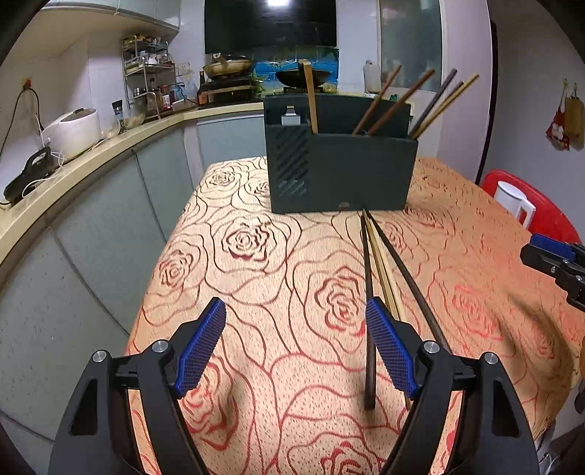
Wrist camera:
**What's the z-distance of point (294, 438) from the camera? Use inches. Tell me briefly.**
About 4.3 in from the camera.

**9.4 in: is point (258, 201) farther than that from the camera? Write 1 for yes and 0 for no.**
1

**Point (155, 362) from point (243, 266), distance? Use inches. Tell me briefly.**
7.3 in or so.

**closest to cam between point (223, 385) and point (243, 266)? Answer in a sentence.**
It's point (223, 385).

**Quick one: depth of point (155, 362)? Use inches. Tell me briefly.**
2.4 in, roughly.

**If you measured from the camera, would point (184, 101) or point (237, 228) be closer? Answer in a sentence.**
The nearer one is point (237, 228).

